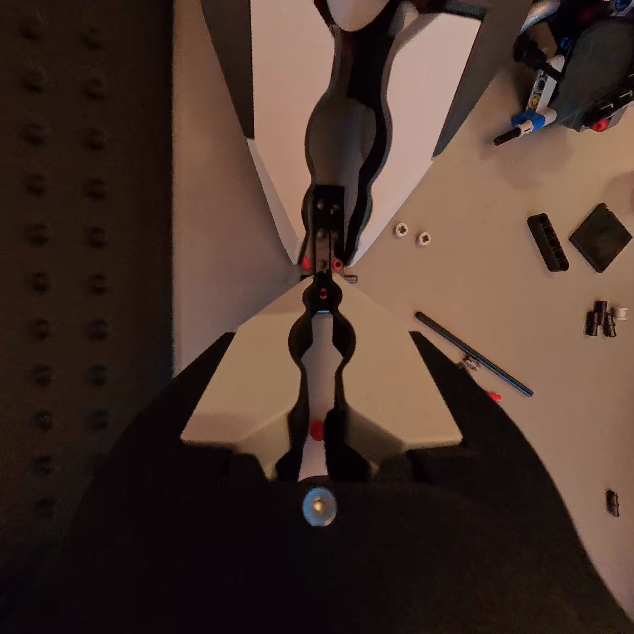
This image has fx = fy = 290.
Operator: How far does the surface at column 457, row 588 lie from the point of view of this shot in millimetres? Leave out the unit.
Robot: 42
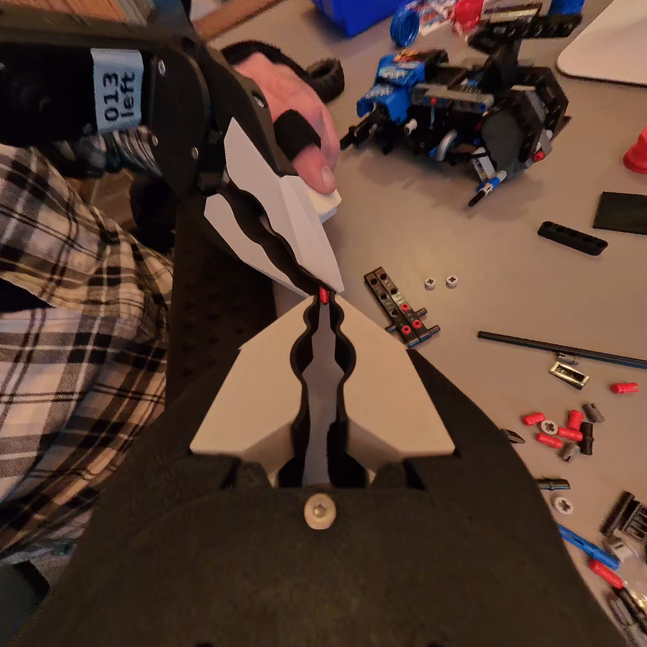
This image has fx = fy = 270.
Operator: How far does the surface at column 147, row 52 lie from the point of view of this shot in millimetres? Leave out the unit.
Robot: 146
